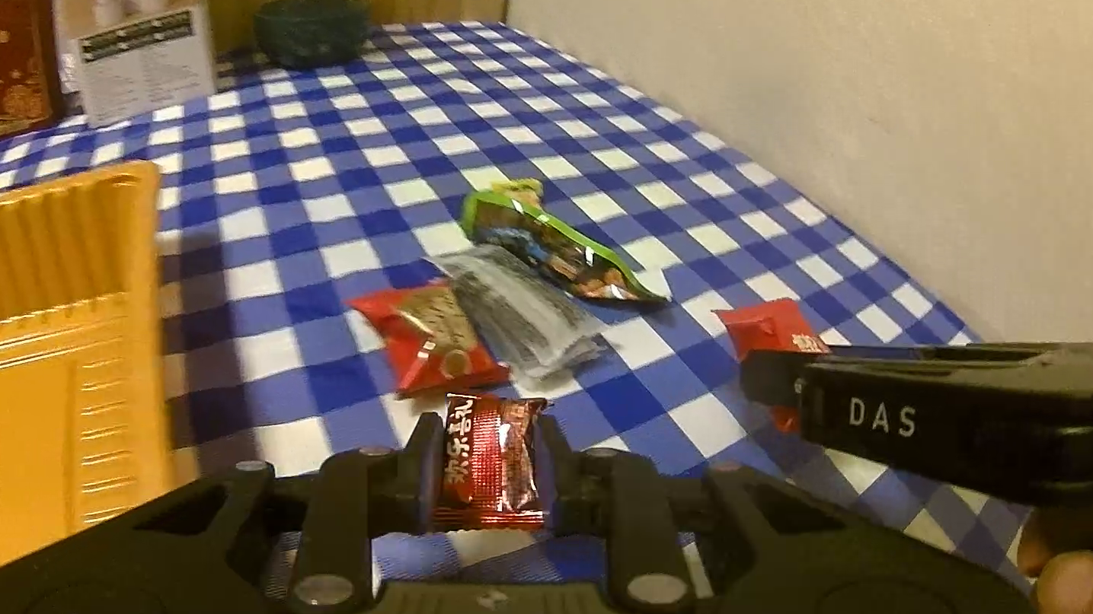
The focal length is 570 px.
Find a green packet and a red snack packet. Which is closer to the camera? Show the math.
Green packet: at (552, 249), depth ≈ 28.6 cm
Red snack packet: at (429, 340), depth ≈ 22.7 cm
Compare the depths: 22.7 < 28.6
Answer: red snack packet
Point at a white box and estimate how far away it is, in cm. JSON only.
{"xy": [139, 14], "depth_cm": 38.8}
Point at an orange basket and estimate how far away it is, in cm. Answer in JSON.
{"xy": [27, 354], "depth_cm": 22.3}
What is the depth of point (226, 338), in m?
0.250
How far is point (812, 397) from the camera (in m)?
0.122
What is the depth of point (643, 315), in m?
0.288
